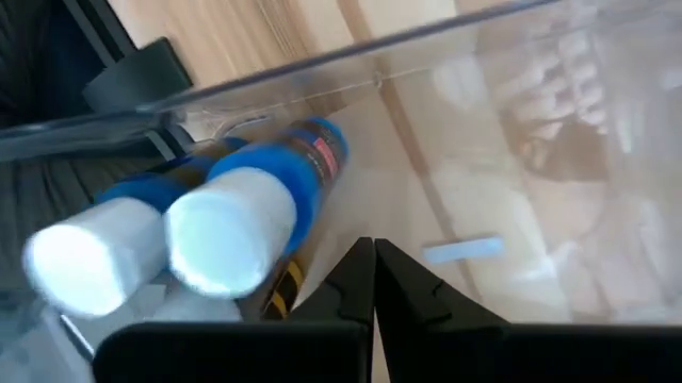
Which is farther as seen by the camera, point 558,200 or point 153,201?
point 558,200

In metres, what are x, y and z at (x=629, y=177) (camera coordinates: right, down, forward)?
(0.132, -0.007, 0.157)

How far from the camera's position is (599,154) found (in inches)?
6.12

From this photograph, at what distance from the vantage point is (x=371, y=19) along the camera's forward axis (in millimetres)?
150

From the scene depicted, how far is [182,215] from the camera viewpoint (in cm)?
7.7

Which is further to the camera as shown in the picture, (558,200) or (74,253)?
(558,200)

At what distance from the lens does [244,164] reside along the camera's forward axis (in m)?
0.10

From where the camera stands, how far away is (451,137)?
0.532 ft

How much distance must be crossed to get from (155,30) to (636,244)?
25.4 centimetres

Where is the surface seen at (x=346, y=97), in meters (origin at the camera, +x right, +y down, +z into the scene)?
(0.003, -0.045, 0.163)

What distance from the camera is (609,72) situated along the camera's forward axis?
0.14 metres

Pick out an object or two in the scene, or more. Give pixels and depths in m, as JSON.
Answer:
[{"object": "blue bottle", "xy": [279, 183], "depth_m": 0.092}]

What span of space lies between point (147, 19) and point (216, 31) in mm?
35

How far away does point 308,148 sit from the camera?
0.371 feet

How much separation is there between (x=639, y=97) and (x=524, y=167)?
0.171 feet

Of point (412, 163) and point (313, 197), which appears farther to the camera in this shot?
point (412, 163)

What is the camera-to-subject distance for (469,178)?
0.549ft

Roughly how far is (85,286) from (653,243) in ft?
0.75
